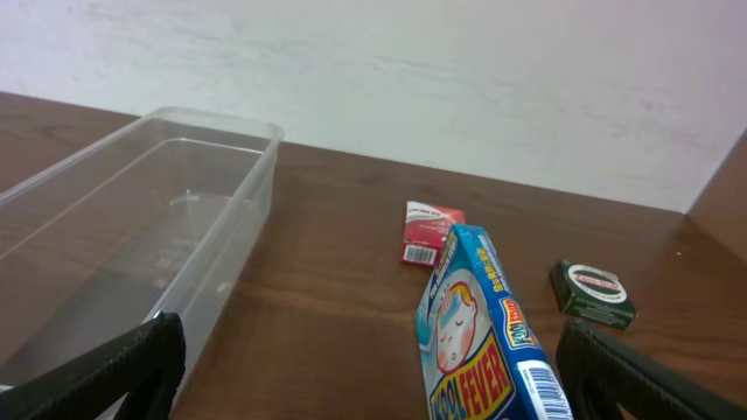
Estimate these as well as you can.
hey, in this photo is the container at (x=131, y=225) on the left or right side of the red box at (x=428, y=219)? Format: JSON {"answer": "left"}
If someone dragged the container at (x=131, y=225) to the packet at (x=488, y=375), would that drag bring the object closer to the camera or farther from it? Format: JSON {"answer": "closer"}
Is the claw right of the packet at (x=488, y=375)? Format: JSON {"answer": false}
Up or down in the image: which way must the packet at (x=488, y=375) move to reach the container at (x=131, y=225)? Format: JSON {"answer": "up"}
